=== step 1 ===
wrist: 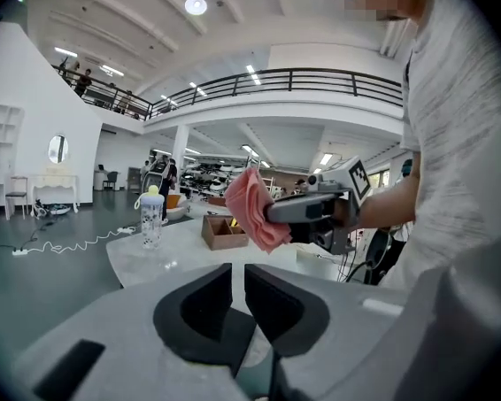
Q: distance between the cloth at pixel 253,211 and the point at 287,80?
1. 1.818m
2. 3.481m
2
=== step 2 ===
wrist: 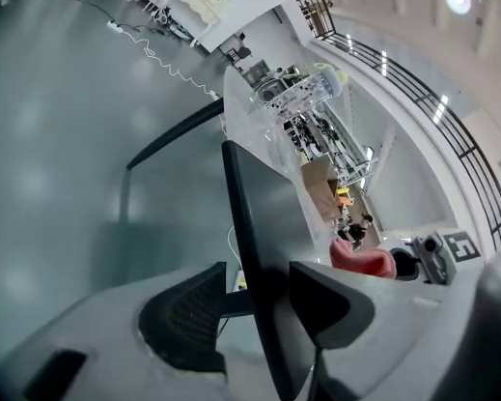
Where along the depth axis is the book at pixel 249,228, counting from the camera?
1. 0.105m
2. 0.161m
1
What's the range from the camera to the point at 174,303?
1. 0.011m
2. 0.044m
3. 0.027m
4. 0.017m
2
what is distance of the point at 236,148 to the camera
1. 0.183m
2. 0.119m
2
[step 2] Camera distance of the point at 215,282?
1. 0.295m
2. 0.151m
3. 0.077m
3
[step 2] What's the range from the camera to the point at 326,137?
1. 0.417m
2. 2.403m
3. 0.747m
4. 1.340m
2
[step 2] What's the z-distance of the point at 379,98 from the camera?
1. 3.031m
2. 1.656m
2
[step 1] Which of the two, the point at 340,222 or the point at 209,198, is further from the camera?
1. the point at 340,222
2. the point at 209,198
2
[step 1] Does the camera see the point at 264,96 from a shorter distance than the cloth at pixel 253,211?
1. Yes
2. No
2
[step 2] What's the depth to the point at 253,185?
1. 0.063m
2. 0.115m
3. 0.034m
2
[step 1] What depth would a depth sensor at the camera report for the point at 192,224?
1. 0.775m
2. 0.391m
1
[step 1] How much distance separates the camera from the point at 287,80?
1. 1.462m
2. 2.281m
2
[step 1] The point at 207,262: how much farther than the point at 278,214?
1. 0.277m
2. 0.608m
1
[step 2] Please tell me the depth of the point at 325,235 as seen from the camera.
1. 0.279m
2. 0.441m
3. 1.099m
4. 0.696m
2
